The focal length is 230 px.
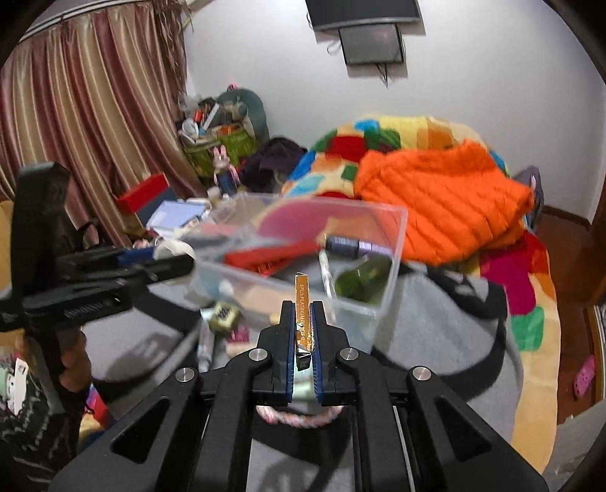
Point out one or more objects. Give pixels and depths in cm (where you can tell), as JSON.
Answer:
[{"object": "striped curtain", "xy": [87, 113]}, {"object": "slim gold-edged box", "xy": [302, 310], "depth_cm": 11.7}]

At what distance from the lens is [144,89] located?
1216 mm

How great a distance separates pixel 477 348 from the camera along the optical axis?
0.163 meters

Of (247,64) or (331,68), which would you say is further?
(247,64)

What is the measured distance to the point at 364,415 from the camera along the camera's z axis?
0.050 m

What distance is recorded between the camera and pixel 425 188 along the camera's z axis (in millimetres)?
454

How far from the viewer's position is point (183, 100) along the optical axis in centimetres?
163.3

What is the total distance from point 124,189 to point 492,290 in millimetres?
2054

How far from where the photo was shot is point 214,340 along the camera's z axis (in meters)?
0.233

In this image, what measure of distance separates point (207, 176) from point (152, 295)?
181.6cm

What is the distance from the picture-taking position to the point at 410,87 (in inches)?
44.82

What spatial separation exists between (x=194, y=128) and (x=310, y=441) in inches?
85.97

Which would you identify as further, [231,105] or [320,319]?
[231,105]

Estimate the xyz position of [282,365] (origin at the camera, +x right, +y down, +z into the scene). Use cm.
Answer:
(-0.5, 4.0, 7.5)

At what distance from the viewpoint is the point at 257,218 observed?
0.377 m

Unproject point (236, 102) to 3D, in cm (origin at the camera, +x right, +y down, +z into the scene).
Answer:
(-50.3, -122.7, 159.8)

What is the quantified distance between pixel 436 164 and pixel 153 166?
6.343ft

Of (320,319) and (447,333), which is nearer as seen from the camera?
(320,319)
